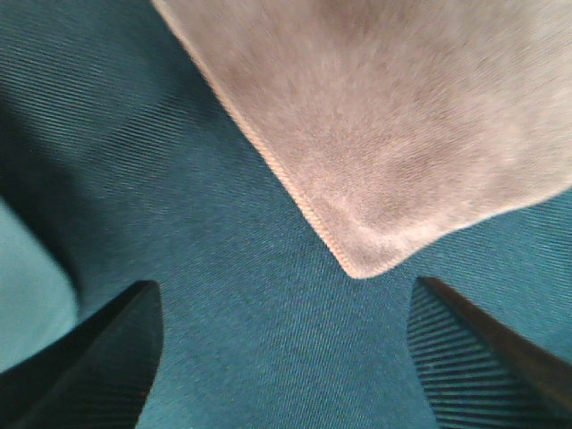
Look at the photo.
**In this image, which is closer: the spot at [293, 33] or the spot at [435, 265]? Tell me briefly.**
The spot at [293, 33], it seems.

**is the towel seen at [392, 134] nearer to camera compared to the spot at [529, 369]**
no

**What is the distance between the camera and the spot at [181, 144]? Answer in a sentence.**
It's about 8.5 inches away.

